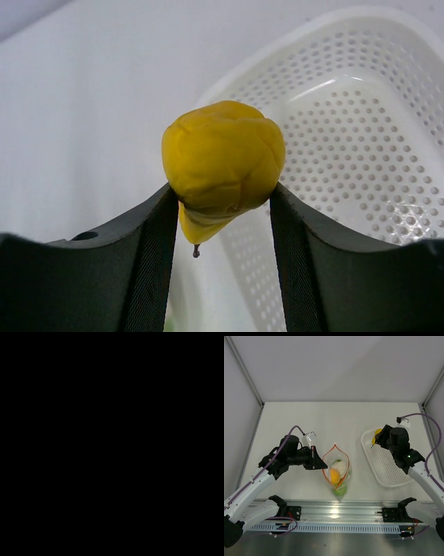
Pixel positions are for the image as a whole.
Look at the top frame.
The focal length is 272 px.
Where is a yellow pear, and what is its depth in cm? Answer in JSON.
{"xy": [222, 155], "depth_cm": 11.6}
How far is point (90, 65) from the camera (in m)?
0.51
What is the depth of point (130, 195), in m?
0.43
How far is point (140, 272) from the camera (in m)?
0.08
